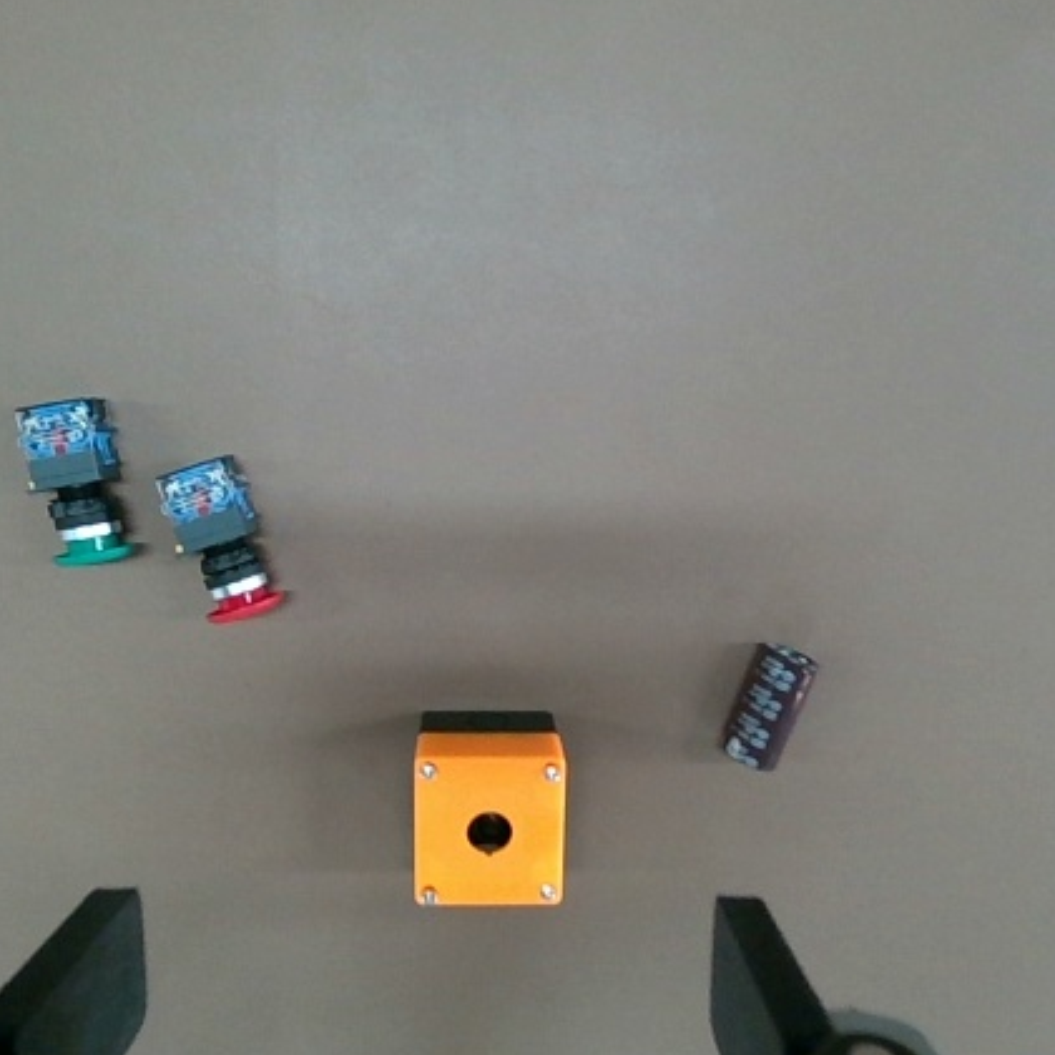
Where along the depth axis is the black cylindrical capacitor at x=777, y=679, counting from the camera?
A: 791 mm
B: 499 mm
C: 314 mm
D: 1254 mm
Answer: B
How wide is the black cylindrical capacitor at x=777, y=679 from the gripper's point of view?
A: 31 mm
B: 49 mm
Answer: A
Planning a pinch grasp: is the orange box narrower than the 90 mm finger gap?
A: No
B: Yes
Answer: B
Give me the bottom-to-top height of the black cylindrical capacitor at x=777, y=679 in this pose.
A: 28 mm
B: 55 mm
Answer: A
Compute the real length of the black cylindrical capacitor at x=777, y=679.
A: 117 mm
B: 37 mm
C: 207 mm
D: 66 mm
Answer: D
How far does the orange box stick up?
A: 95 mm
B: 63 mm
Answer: B
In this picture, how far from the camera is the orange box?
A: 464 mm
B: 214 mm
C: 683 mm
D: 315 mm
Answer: A
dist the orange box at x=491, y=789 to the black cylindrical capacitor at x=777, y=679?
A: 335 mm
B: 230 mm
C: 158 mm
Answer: C
